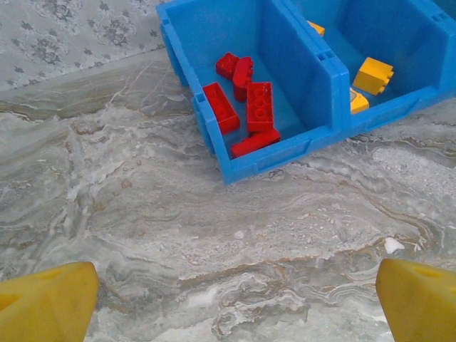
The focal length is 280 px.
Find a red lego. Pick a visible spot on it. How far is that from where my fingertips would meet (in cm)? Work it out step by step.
Where the fingertips would meet: pixel (235, 276), depth ≈ 9.3 cm
Red lego: pixel (229, 121), depth ≈ 36.5 cm
Ahead = object depth - fingertip depth = 36.5 - 9.3 = 27.2 cm
Right of the fingertips ≈ -0.4 cm
Down from the fingertips ≈ -10.0 cm
Distance = √(ahead² + right² + down²) = √(27.2² + (-0.4)² + (-10.0)²) = 29.0 cm
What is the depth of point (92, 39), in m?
0.460
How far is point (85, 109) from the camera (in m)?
0.438
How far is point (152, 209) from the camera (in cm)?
35.9
